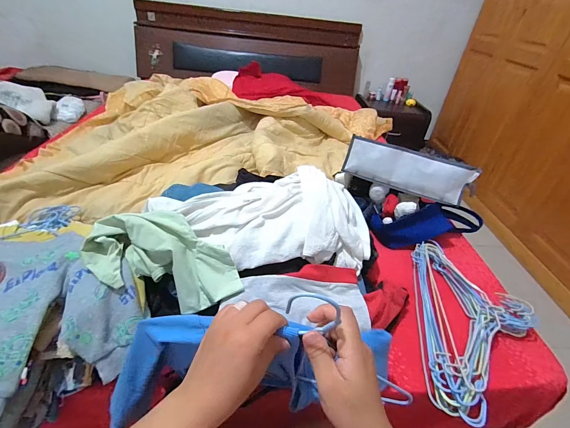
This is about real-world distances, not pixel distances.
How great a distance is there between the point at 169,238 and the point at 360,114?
1448 millimetres

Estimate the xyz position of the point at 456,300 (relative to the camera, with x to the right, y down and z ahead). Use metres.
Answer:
(0.421, 0.211, 0.717)

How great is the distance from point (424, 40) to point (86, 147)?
91.03 inches

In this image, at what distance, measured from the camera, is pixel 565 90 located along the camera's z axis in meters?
1.43

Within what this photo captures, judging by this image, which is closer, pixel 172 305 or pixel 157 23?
pixel 172 305

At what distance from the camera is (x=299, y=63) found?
2.16 metres

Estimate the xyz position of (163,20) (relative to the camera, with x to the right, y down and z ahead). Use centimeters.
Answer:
(-86.3, -137.8, 208.3)

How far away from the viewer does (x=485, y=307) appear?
0.66m

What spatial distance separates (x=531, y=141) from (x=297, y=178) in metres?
1.66

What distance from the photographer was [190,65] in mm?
2124

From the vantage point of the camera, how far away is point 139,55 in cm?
213.2

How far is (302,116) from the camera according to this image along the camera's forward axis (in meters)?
1.34

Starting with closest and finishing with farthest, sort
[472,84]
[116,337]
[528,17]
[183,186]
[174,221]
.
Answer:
[116,337]
[174,221]
[183,186]
[528,17]
[472,84]

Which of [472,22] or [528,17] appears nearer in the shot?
[528,17]

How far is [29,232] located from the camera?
2.080ft

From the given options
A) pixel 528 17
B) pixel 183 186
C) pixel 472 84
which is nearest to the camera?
pixel 183 186

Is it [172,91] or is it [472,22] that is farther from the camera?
[472,22]

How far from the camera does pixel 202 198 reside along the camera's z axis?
22.89 inches

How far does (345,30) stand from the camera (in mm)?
2109

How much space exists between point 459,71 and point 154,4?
225.8 cm

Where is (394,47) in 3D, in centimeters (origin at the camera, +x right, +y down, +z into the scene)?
(81.5, -124.3, 218.2)

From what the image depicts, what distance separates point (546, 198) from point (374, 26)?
5.403ft

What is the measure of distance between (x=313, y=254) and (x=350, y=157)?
457 millimetres
